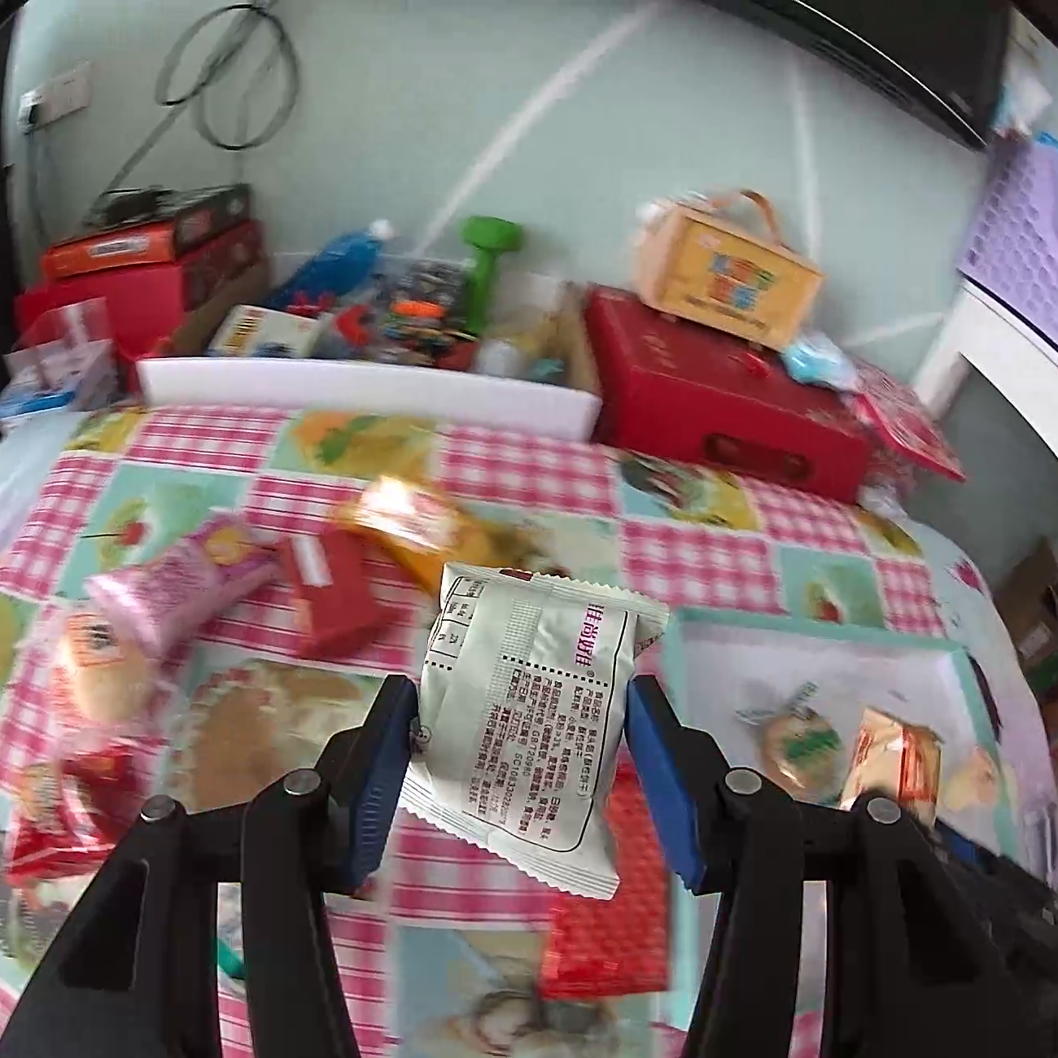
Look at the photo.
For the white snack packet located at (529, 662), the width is 47 millimetres.
